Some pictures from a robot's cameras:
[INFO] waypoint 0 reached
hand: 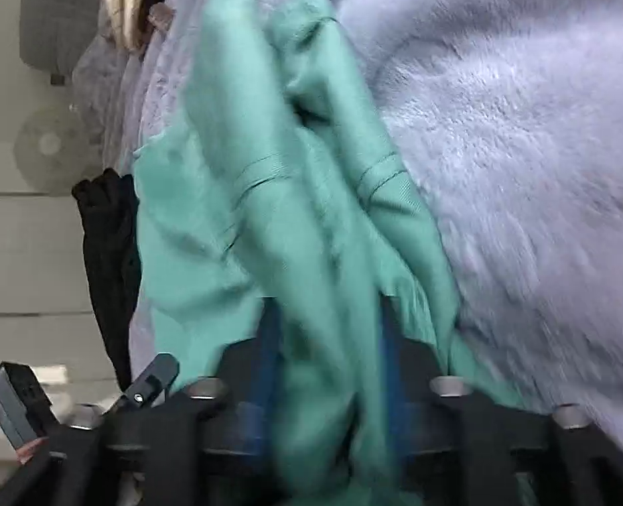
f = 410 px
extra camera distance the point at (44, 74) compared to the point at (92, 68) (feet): 1.5
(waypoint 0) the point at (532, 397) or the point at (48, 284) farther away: point at (48, 284)
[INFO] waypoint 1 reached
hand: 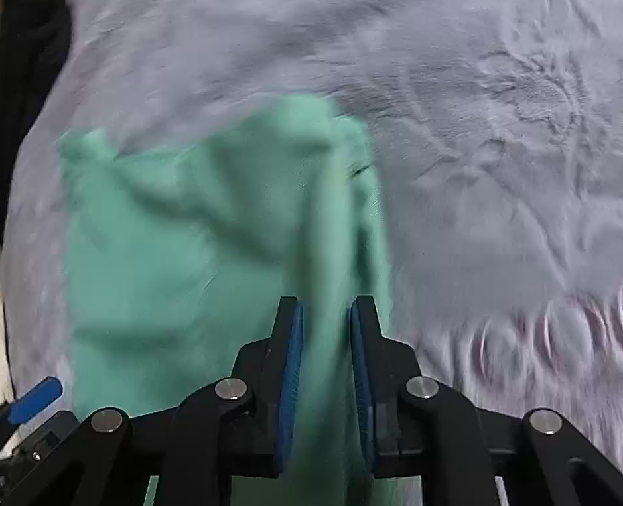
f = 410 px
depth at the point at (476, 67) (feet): 0.4
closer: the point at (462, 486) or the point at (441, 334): point at (462, 486)
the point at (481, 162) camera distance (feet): 0.4
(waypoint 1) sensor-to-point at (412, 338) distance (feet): 0.5
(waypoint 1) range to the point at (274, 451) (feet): 0.2
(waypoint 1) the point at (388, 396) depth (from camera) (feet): 0.3
